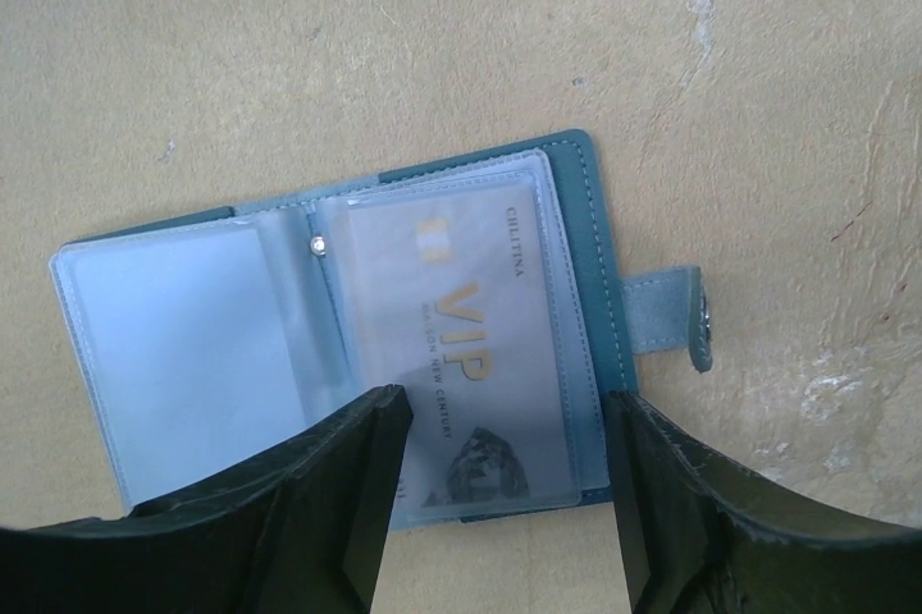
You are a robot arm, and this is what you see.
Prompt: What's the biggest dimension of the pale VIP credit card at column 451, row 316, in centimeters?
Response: ~9.0 centimeters

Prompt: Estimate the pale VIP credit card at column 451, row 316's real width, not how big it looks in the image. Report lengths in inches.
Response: ~2.1 inches

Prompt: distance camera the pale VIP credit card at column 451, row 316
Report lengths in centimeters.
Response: ~14.7 centimeters

